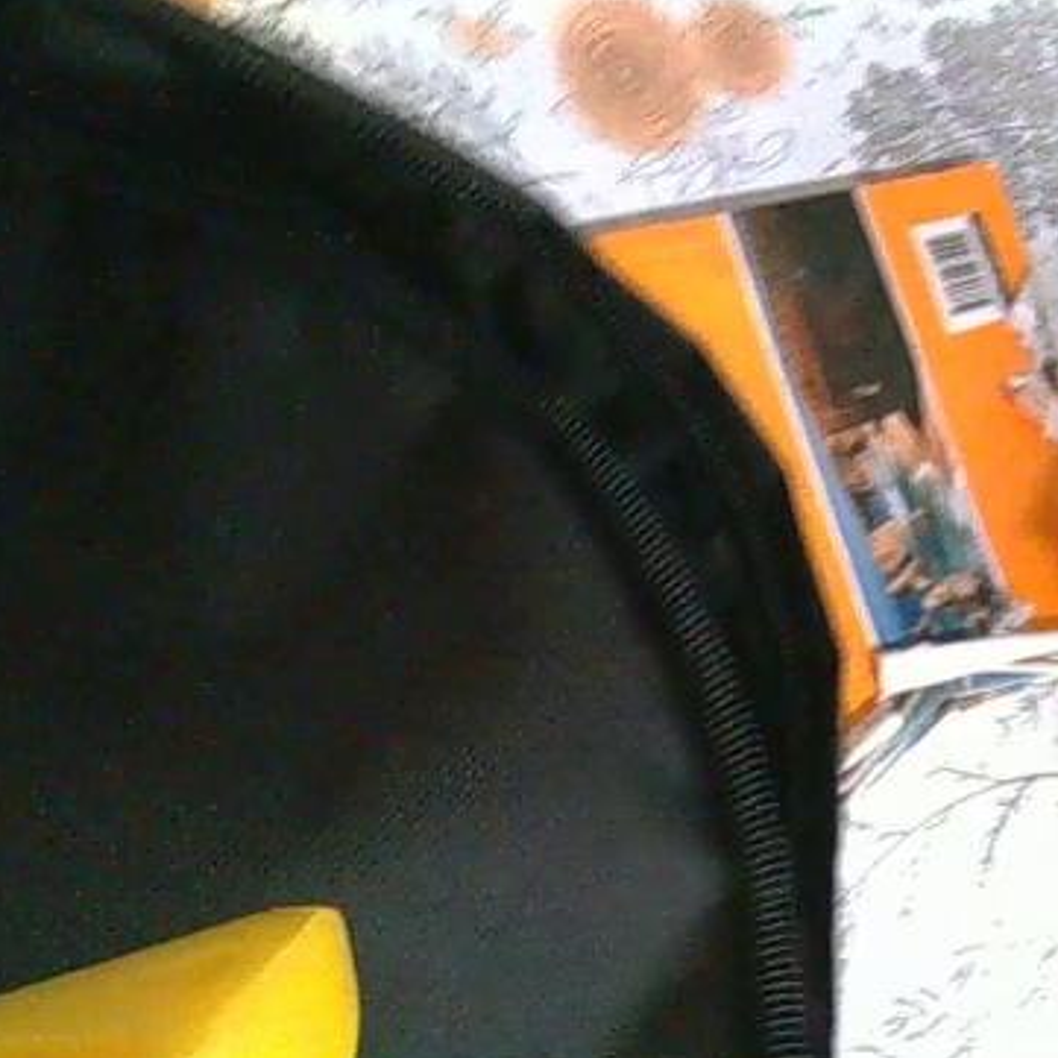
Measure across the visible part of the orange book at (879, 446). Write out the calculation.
Physical size ≈ 14.6 cm
Endpoints: (792, 195), (962, 682)
Size in pixels = √((962 - 792)² + (682 - 195)²) = 516 px
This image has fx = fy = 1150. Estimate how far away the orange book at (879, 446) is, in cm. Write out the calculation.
Depth = focal length · physical size / size in pixels = 1150 · 14.6 / 516 = 32.5 cm
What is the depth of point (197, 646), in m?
0.157
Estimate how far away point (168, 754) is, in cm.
15.2
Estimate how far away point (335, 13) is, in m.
0.265
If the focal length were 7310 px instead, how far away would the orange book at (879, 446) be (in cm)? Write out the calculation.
Depth = focal length · physical size / size in pixels = 7310 · 14.6 / 516 = 206.8 cm
